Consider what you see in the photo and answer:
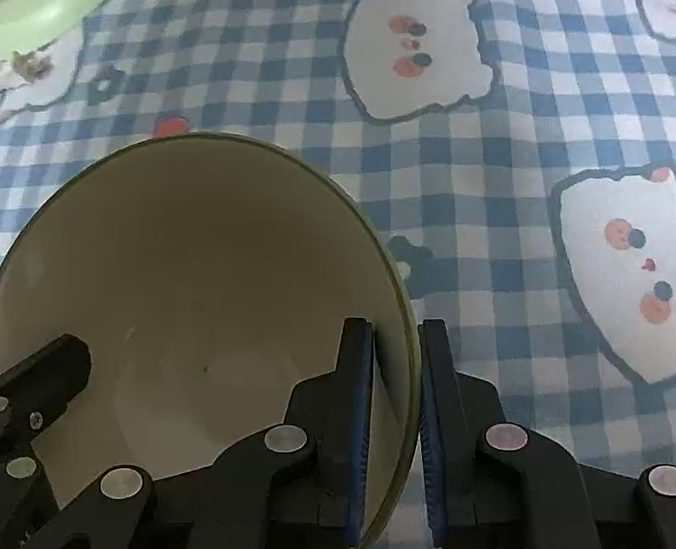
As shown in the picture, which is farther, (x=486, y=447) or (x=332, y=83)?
(x=332, y=83)

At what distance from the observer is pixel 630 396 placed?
190mm

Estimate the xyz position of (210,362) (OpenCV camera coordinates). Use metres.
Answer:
(-0.042, 0.029, 0.167)

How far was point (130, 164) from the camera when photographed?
0.477 feet

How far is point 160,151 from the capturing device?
144mm

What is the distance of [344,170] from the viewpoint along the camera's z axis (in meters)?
0.244

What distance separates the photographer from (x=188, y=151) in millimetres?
143

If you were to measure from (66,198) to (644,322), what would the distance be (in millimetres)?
225

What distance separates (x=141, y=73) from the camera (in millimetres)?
288

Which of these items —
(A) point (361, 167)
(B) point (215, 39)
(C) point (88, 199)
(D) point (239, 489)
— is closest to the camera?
(D) point (239, 489)

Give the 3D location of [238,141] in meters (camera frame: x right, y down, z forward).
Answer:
(-0.027, -0.035, 0.137)

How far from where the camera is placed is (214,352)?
0.167 metres

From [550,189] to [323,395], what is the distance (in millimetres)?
171

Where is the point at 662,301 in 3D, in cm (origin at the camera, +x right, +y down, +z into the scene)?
(14.2, 1.6, 20.0)

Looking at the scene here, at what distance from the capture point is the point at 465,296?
0.215 meters

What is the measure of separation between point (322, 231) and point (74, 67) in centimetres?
27.0

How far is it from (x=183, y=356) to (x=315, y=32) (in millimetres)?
200

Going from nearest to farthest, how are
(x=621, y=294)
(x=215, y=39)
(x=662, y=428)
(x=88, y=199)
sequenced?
(x=88, y=199), (x=662, y=428), (x=621, y=294), (x=215, y=39)

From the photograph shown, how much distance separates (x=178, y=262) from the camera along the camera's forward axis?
16.2 cm

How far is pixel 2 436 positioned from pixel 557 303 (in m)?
0.203

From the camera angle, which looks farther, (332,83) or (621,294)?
(332,83)

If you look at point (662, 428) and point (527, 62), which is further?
point (527, 62)

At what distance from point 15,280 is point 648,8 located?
0.343 meters
